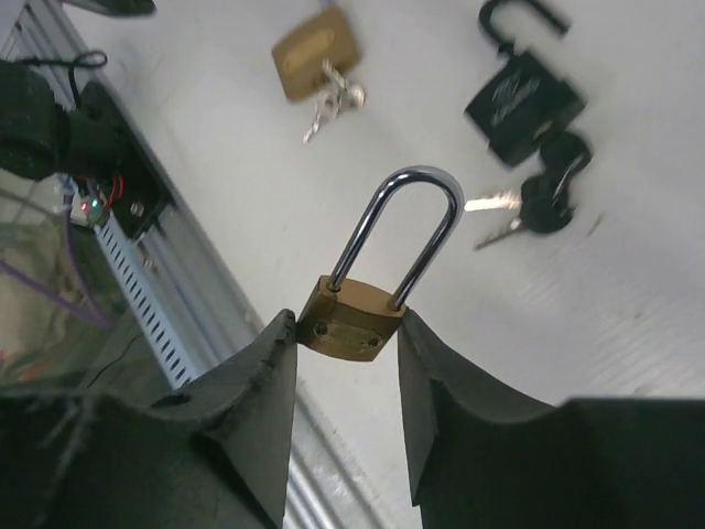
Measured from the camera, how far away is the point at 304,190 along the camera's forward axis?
35.2 centimetres

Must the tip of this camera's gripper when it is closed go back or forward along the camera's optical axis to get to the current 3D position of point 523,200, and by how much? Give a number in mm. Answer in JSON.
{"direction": "forward", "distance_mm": 118}

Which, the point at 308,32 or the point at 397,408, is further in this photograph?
the point at 308,32

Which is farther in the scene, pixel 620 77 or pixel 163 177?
pixel 163 177

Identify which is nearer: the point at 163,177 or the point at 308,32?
the point at 308,32

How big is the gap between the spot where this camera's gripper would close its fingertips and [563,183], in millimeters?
175

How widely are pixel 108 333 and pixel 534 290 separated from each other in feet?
2.19

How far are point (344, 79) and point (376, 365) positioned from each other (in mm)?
222

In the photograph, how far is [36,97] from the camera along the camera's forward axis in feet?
1.18

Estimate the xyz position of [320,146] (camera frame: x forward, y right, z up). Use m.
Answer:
(0.347, -0.028, 0.098)

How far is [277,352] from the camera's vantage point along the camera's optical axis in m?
0.10

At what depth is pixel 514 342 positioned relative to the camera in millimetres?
273

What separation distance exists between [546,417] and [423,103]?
301mm

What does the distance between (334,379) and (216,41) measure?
1.091ft

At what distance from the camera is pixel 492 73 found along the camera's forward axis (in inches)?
11.33

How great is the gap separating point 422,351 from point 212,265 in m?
0.33

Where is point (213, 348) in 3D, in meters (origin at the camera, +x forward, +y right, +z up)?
(0.392, -0.129, -0.074)

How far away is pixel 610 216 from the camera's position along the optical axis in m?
0.25

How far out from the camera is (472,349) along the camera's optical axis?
0.28m

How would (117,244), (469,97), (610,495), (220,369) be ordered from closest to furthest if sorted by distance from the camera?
(610,495), (220,369), (469,97), (117,244)

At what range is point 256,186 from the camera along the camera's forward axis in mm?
375

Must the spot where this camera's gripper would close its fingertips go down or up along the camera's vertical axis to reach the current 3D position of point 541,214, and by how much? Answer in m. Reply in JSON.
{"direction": "up", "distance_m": 0.050}

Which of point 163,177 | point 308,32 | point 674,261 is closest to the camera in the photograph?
point 674,261

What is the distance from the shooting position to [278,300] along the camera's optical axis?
1.178ft

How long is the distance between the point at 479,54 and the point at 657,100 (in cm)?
11.2

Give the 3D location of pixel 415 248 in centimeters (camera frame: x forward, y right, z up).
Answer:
(30.6, 4.4, 1.4)

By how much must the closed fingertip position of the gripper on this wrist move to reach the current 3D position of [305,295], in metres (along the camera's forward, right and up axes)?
(0.197, -0.038, -0.005)
